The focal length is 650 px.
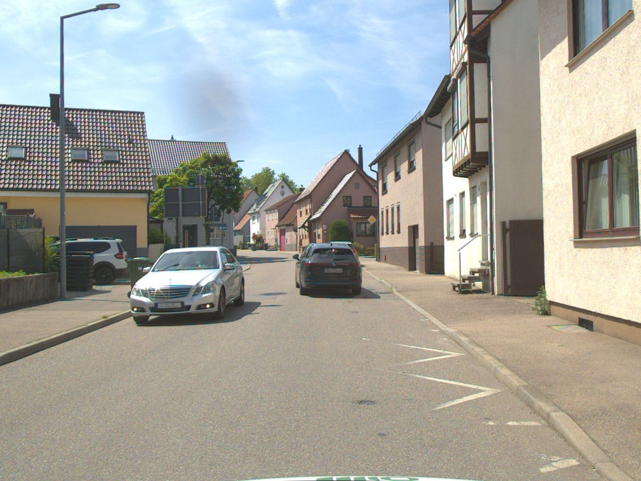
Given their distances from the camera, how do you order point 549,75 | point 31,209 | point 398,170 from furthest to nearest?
point 398,170
point 31,209
point 549,75

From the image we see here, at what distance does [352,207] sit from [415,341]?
184 feet

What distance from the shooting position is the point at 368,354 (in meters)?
8.86

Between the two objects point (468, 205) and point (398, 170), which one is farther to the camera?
point (398, 170)

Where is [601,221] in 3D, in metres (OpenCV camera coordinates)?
(4.48, -0.30, 10.23)

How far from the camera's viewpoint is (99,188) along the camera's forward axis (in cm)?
3241

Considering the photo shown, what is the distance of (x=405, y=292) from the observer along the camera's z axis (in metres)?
19.0

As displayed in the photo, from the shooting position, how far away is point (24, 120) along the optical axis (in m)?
34.6

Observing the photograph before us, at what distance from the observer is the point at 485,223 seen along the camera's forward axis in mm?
18436

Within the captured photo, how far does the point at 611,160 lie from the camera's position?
9442mm

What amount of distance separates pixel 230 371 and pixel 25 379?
2575 mm

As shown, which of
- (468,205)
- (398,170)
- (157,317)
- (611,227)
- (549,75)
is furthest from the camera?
(398,170)

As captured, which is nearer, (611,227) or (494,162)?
(611,227)

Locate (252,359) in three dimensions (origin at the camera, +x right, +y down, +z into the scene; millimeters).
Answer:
(-896, 1491, 8512)

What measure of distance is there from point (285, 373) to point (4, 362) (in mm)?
4248

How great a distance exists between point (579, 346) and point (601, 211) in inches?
112

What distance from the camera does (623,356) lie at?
765 centimetres

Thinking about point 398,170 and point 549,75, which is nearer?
point 549,75

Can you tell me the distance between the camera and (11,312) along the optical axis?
14851 millimetres

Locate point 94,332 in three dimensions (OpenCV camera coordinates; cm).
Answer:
(-425, 164, 1227)

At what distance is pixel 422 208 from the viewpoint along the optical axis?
29514mm

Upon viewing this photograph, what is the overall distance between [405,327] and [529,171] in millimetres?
7042

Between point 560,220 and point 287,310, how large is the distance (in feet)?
20.6
